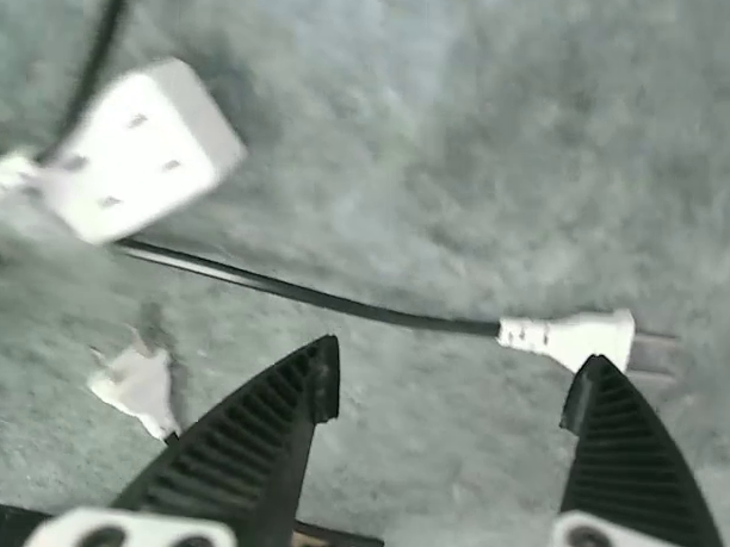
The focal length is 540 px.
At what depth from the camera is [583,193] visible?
0.147 m

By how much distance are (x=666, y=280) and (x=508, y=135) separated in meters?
0.068

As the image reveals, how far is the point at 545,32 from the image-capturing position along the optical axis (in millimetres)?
128

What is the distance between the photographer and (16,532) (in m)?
0.248

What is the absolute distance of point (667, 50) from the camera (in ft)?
0.417

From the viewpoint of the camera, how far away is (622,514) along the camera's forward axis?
3.08 inches

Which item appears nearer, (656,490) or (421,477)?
(656,490)

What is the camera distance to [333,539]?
24.2 cm

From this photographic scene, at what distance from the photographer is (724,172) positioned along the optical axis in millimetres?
141

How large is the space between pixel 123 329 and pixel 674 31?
0.610 ft

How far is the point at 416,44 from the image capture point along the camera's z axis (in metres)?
0.132

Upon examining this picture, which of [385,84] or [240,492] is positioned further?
[385,84]

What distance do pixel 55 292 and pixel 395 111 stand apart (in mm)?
129

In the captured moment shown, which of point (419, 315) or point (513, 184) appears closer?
point (513, 184)

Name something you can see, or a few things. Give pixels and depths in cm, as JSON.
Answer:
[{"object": "small white scrap", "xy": [137, 383], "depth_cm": 18.1}, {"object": "socket", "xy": [132, 150], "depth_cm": 13.3}]

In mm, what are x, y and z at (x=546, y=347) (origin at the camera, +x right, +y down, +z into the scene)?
(59, 24, 173)

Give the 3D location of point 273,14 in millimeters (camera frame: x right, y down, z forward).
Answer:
(-22, -63, 132)

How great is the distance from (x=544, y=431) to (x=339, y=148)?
13.1 centimetres
